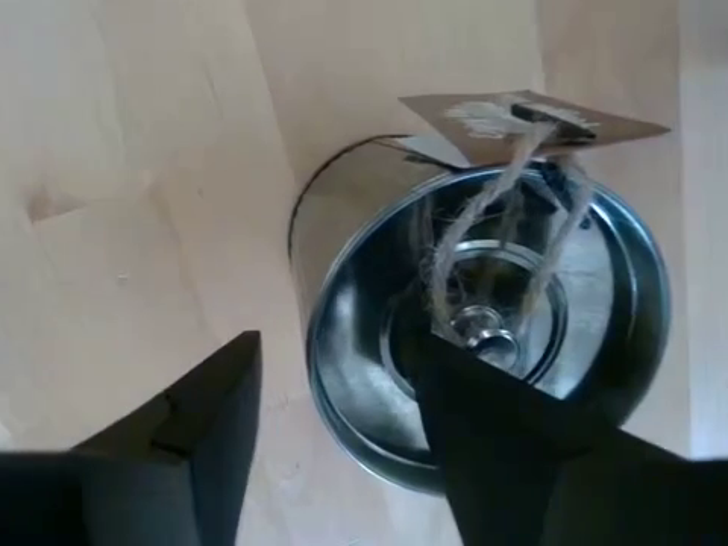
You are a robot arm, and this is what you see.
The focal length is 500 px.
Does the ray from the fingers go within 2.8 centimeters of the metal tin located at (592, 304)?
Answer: no
